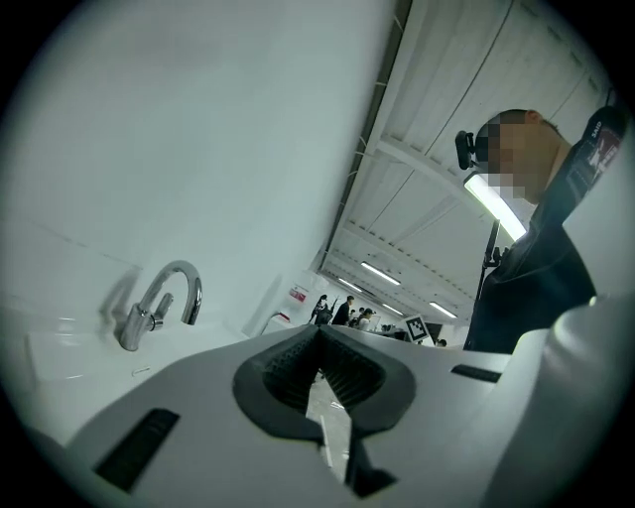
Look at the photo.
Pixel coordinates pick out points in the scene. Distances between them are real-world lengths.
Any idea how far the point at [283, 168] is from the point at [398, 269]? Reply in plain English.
My estimate is 164.0 in.
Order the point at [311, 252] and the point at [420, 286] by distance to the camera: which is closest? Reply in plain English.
The point at [311, 252] is closest.
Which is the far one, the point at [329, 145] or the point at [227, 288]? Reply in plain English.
The point at [329, 145] is further.
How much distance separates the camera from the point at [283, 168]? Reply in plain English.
Roughly 22.7 in from the viewpoint.
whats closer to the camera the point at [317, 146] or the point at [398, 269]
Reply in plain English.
That's the point at [317, 146].
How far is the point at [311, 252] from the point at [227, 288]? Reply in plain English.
Just about 77.6 in.
